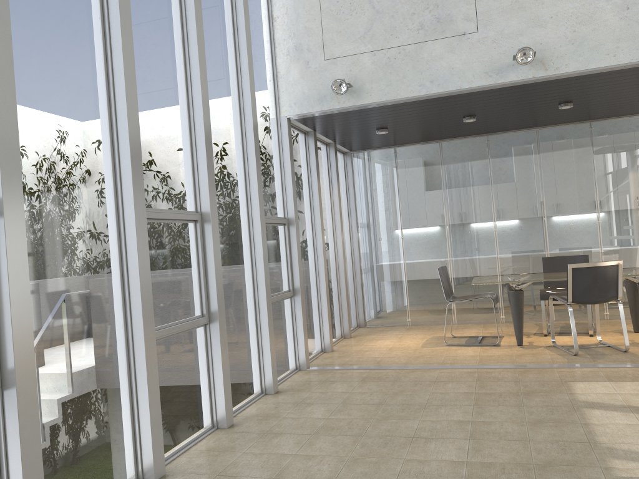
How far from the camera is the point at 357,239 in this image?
849 centimetres

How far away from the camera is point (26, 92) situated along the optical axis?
106 inches

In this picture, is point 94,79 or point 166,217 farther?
point 166,217

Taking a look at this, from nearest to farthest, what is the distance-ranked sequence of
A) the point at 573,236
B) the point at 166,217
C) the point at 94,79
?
1. the point at 94,79
2. the point at 166,217
3. the point at 573,236

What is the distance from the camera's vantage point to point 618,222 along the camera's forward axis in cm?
740

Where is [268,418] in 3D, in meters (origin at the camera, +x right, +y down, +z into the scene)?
(-0.39, 1.38, 4.28)

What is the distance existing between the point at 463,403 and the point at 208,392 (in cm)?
195

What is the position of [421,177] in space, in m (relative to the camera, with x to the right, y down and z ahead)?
(1.51, -0.92, 8.19)

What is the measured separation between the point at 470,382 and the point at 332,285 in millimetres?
2863

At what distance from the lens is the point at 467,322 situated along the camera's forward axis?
803 centimetres

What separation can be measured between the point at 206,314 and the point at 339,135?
374 centimetres

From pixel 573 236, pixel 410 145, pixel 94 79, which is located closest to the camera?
pixel 94 79

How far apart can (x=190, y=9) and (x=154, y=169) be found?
1358mm

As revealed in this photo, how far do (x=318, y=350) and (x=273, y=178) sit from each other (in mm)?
2222

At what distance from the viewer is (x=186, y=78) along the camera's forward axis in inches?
163

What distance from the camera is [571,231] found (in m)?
7.58

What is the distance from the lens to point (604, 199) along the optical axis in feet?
24.4

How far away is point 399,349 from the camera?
6.55m

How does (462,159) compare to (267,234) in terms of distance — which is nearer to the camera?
(267,234)

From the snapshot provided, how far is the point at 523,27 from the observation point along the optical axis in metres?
5.16

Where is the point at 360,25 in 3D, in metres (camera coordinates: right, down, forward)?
(0.42, -2.17, 5.62)

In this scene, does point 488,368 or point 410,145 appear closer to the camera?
point 488,368

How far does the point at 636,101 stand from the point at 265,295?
4.97m
